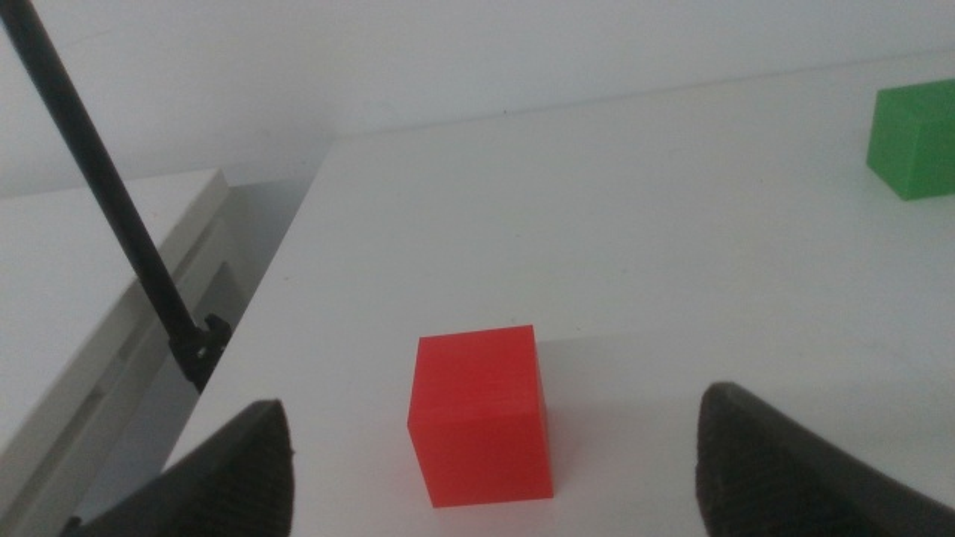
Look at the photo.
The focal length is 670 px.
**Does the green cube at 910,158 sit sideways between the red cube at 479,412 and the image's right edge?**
yes

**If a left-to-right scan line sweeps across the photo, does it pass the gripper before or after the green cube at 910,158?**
before

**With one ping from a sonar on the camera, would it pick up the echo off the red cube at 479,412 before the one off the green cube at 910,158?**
yes

